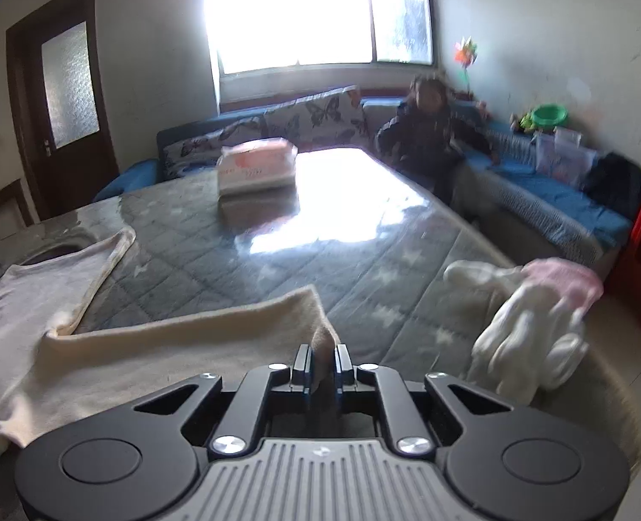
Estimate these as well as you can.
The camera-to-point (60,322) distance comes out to twenty-one centimetres.
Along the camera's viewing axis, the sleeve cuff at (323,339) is sixteen centimetres out.
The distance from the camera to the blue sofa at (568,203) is one hundred fifteen centimetres.
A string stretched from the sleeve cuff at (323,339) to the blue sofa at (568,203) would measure one hundred fifty-eight centimetres.
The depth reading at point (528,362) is fourteen centimetres.
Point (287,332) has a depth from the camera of nineteen centimetres.
